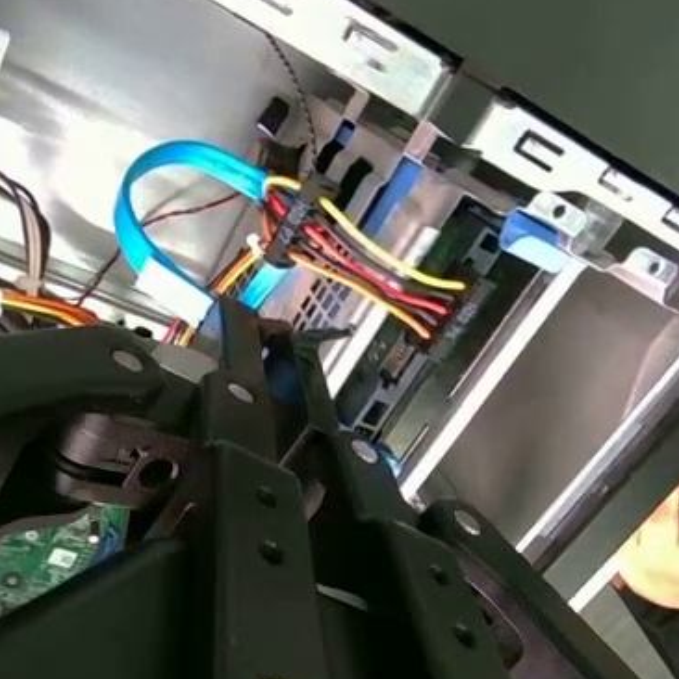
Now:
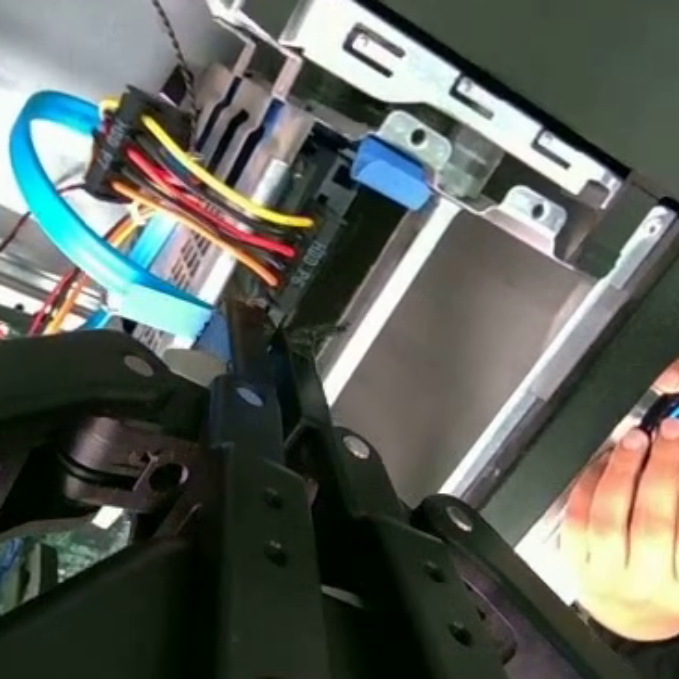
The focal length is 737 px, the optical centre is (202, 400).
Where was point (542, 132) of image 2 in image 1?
[671, 209]
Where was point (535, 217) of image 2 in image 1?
[651, 273]
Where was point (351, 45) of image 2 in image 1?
[521, 147]
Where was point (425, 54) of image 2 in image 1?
[582, 152]
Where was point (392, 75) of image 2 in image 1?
[552, 170]
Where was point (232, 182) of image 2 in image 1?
[361, 230]
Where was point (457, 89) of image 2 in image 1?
[604, 179]
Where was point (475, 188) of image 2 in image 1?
[598, 246]
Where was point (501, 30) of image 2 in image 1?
[649, 133]
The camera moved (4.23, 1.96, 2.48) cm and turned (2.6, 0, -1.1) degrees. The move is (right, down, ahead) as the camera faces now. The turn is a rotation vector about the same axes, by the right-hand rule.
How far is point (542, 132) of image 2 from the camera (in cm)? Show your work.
Match in image 1: (671, 209)
Lens distortion: small
Corrected for the turn = (671, 209) rotated by (-2.6, 0, 1.1) degrees = (669, 253)
Shift in x = 669 − 542 = 127 px
Pixels from centre = 669 − 202 = 467 px
Depth = (focal length × move right − pixels from centre × move ahead) ÷ shift = (737 × 4.23 − 467 × 2.48) ÷ 127 = (3117.51 − 1158.16) ÷ 127 = 1959.35 ÷ 127 = 15.4 cm
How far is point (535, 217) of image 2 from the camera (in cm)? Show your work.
Match in image 1: (651, 273)
Lens distortion: small
Corrected for the turn = (651, 273) rotated by (-2.6, 0, 1.1) degrees = (650, 316)
Shift in x = 650 − 535 = 115 px
Pixels from centre = 650 − 202 = 448 px
Depth = (focal length × move right − pixels from centre × move ahead) ÷ shift = (737 × 4.23 − 448 × 2.48) ÷ 115 = (3117.51 − 1111.04) ÷ 115 = 2006.47 ÷ 115 = 17.4 cm
